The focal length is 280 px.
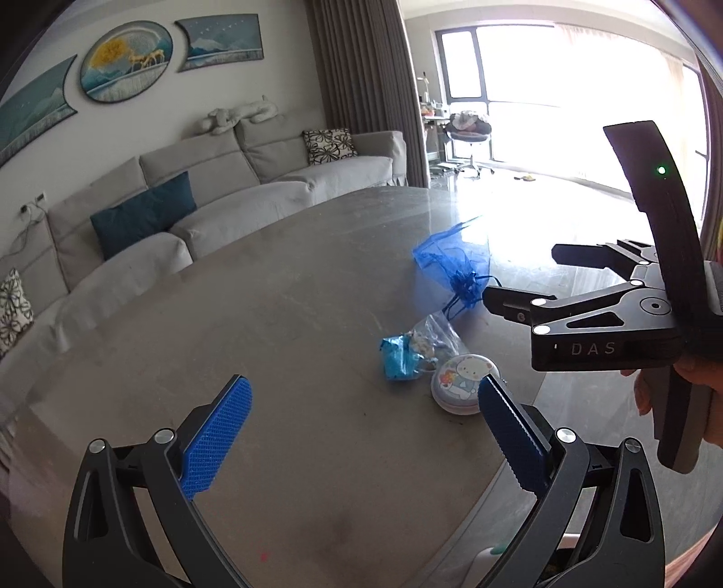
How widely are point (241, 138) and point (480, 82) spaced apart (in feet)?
10.973

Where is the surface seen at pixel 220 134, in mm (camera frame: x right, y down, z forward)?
(-1009, -1197, 1526)

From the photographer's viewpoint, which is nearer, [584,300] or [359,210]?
[584,300]

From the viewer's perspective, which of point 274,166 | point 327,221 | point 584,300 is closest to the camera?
point 584,300

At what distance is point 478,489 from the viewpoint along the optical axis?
5.58 inches

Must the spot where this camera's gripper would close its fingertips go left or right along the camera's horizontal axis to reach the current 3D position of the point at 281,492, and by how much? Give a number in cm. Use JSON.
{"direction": "left", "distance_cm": 5.8}

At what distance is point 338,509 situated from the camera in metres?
0.147

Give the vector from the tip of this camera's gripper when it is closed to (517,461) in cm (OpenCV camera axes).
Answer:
(5.1, 1.7, -6.0)

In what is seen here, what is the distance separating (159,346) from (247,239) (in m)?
0.377

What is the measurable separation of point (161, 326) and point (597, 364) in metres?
0.514

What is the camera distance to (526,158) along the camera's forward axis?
2962 millimetres

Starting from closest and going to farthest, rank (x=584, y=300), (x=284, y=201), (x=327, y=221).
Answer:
(x=584, y=300)
(x=327, y=221)
(x=284, y=201)

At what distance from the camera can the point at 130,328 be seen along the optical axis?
1.248ft

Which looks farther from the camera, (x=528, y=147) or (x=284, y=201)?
(x=528, y=147)

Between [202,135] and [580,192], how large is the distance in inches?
142.80

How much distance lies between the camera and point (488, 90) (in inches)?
107.59

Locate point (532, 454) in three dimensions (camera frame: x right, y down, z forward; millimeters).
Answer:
(51, 46, 63)

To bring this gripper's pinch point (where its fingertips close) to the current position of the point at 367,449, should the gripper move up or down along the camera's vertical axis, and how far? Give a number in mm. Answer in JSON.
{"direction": "down", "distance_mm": 72}

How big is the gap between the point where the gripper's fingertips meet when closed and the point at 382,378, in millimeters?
114

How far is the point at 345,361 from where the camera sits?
26.2 centimetres

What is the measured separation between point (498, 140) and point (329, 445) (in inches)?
166.77

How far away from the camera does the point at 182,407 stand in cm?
23.1

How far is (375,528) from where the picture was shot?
0.435 ft

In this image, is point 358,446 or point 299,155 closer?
point 358,446

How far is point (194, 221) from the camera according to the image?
1125mm

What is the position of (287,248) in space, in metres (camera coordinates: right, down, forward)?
(-0.147, -0.108, 0.530)

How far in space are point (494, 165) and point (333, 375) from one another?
3.991 metres
